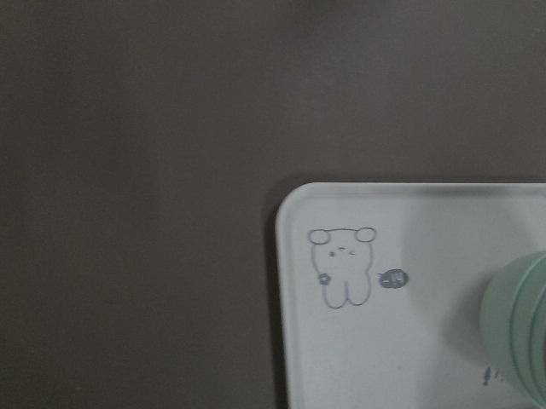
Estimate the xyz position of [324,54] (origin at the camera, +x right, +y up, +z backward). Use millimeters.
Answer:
(42, 123, -319)

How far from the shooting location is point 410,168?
13.47 inches

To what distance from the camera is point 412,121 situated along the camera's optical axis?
344 mm

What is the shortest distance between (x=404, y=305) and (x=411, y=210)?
0.264 feet

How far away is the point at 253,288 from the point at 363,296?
3.64 inches

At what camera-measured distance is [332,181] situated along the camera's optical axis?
1.045 ft

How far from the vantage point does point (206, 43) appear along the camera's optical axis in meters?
0.290

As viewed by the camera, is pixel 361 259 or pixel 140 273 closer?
pixel 140 273

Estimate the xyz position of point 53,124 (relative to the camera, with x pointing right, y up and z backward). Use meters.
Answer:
(-0.143, 0.053, -0.258)

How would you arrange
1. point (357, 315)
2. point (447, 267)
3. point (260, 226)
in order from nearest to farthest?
point (260, 226)
point (357, 315)
point (447, 267)

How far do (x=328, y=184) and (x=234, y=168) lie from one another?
0.076 m

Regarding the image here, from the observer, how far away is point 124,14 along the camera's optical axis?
10.72 inches

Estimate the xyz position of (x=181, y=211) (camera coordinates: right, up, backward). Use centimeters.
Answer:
(-6.5, -0.4, -28.3)

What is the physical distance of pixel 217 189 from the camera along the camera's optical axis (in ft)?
0.954

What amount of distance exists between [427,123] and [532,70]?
0.460ft

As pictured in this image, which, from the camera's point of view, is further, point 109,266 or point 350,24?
point 350,24

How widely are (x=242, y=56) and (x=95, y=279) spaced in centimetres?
19.1

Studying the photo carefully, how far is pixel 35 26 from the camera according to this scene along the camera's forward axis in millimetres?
254

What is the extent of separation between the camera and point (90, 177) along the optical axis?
265 millimetres

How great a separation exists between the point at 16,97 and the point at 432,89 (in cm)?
32.2

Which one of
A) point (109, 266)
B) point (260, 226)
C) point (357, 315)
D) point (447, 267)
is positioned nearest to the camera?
point (109, 266)

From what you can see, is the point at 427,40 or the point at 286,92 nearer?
the point at 286,92

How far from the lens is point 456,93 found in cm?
35.9
